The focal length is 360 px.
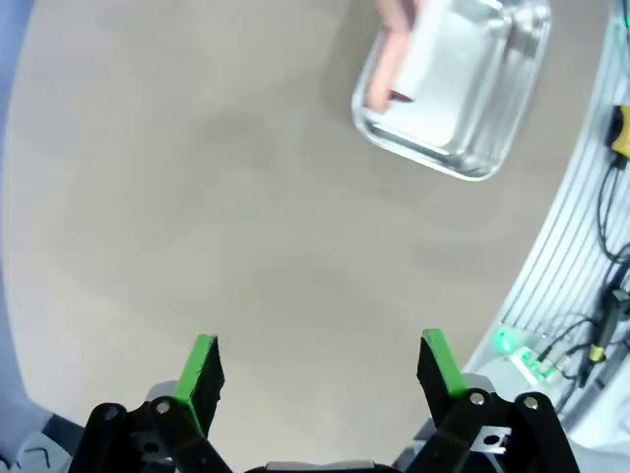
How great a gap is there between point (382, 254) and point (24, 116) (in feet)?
1.324

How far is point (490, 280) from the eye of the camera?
0.351m

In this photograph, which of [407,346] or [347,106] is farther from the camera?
[407,346]

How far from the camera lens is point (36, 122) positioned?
276 mm

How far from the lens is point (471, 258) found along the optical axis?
0.341 metres

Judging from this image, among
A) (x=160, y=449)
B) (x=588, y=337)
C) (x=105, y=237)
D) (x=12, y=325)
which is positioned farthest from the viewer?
(x=588, y=337)

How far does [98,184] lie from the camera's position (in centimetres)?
30.3

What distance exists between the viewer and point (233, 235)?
32.6 cm

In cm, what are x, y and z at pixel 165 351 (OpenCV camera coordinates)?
(-16.9, 12.5, 37.3)

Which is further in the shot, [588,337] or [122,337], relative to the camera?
[588,337]

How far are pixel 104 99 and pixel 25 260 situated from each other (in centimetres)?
22.3

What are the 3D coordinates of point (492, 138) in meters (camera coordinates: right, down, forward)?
(0.148, -0.085, 0.262)

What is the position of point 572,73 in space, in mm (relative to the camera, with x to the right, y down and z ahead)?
(267, -174, 270)

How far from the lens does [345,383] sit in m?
0.394

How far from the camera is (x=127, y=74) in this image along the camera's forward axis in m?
0.268

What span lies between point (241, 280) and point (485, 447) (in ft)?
0.930

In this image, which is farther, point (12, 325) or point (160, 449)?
point (12, 325)

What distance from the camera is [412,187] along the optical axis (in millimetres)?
314

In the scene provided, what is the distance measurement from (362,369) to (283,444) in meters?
0.171

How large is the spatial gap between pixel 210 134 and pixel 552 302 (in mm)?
607

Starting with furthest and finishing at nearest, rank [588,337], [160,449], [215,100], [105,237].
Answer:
[588,337], [105,237], [215,100], [160,449]

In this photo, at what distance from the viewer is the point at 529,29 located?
0.743ft

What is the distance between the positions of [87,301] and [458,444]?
1.320ft
